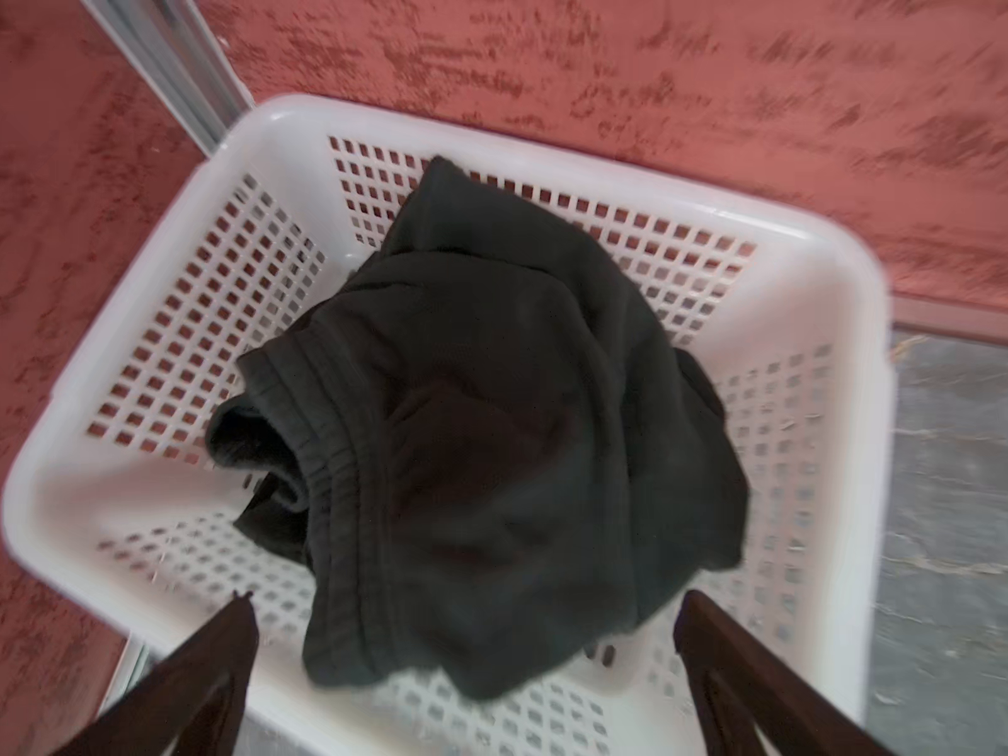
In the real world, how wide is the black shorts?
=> For the black shorts, the width is 0.242 m.
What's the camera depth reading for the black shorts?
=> Looking through the camera, the black shorts are about 0.193 m away.
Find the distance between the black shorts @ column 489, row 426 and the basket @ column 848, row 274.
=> The distance from the black shorts to the basket is 0.172 m.
